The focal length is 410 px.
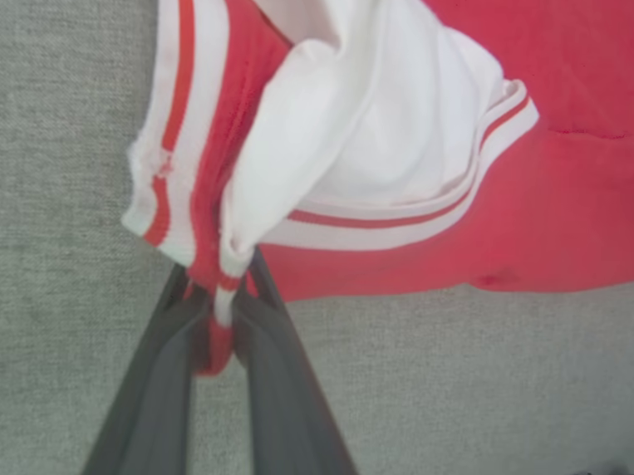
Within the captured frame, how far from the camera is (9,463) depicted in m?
0.11

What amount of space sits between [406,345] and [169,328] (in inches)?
4.88

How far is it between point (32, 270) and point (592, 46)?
25.5 cm

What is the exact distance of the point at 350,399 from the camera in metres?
0.17

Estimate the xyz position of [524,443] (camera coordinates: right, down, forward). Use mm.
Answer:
(98, 98, 217)

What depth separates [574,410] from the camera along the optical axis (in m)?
0.23

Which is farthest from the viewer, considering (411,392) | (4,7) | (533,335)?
(533,335)

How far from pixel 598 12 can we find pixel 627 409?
8.21 inches

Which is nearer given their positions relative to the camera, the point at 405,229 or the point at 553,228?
the point at 405,229

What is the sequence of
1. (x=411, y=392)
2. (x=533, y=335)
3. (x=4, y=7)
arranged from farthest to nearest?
1. (x=533, y=335)
2. (x=411, y=392)
3. (x=4, y=7)

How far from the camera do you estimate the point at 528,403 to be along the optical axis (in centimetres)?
21.2

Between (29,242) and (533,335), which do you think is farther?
(533,335)

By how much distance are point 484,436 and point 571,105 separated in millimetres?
154

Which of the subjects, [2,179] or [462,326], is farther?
[462,326]

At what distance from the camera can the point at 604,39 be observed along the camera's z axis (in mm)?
211

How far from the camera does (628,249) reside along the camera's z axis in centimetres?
22.0

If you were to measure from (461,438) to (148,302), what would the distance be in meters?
0.15

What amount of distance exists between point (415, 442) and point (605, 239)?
12.8cm

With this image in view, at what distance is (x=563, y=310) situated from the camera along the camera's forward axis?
0.706 feet

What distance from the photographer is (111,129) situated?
11.8cm

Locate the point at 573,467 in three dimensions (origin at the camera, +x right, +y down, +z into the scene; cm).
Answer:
(13.3, 12.0, 24.0)

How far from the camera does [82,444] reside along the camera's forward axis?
0.400 ft

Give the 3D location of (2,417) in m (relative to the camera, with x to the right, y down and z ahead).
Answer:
(-0.095, 0.056, 0.110)
